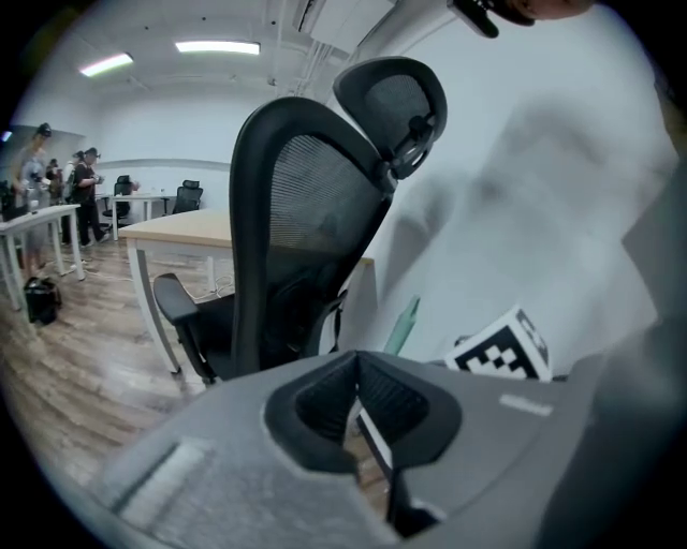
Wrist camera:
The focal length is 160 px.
what depth is point (430, 350) at
Give it in m. -> 0.436 metres
I want the one farther from the camera, point (377, 235) or point (245, 327). -> point (377, 235)
Is point (382, 256) at less than 0.3 metres from the camera? Return a boolean. -> false
What is the distance between point (430, 314) and point (283, 300), measured point to point? Give it in m. -> 0.424 metres
